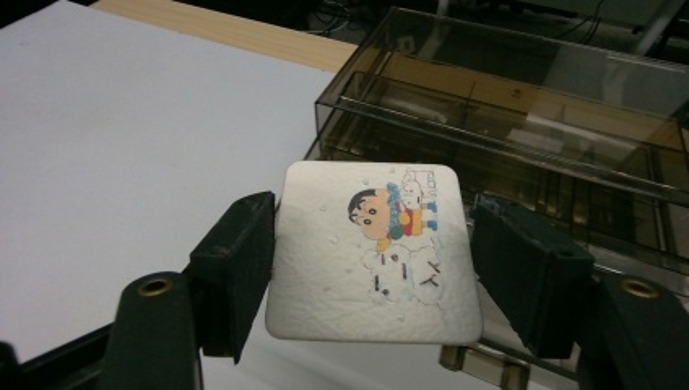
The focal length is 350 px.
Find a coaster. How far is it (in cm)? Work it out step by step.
Pixel: (374, 247)
Edge pixels: (373, 341), (378, 164)
Size in the image = √((378 − 373)² + (341 − 164)²) = 177 px
Real size ≈ 4.7 cm
Depth = focal length × real size ÷ size in the image = 350 × 4.7 ÷ 177 = 9.3 cm
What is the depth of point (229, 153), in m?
0.318
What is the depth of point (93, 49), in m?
0.418
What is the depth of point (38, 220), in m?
0.272
